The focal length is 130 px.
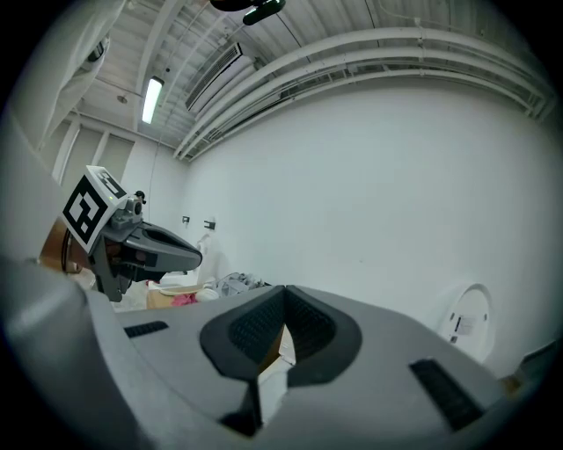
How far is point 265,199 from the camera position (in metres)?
1.192

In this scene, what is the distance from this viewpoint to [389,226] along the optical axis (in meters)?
0.648

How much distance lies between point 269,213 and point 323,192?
486 mm

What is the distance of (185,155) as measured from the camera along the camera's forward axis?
2.554 metres

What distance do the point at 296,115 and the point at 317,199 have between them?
3.265 ft

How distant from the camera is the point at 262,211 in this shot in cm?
118.8

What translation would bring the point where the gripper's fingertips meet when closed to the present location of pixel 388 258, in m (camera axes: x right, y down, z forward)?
(0.588, 0.157, 0.516)

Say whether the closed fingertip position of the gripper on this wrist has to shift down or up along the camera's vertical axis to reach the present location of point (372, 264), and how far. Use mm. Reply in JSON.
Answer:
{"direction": "down", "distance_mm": 192}

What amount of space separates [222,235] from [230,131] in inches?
62.45

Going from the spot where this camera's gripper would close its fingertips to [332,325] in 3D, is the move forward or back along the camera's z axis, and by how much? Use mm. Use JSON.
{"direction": "back", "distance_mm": 43}

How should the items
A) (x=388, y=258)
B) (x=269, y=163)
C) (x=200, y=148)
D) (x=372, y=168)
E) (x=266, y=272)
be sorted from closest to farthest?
(x=388, y=258) < (x=372, y=168) < (x=266, y=272) < (x=269, y=163) < (x=200, y=148)

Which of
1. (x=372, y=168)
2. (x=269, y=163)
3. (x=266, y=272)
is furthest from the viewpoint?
(x=269, y=163)

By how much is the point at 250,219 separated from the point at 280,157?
65.7 centimetres

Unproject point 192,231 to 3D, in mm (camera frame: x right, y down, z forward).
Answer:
(-1659, 176, 2080)

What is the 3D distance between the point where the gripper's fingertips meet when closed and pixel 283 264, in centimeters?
91.7

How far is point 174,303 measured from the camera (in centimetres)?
54.1

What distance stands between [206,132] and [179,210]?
207.3cm

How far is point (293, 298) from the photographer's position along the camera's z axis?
9.8cm

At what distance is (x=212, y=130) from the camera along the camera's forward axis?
5.956 feet

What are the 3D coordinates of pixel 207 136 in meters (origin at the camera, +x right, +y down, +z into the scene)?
(-1.432, -1.565, 1.981)

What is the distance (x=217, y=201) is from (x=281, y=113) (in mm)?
1381

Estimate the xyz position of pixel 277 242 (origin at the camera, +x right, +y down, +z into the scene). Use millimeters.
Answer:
(-61, 163, 1046)

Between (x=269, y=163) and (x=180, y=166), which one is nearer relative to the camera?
(x=269, y=163)

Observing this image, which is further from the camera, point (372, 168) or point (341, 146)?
point (341, 146)

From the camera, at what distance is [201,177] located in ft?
7.343

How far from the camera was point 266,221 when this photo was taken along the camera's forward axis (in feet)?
3.737
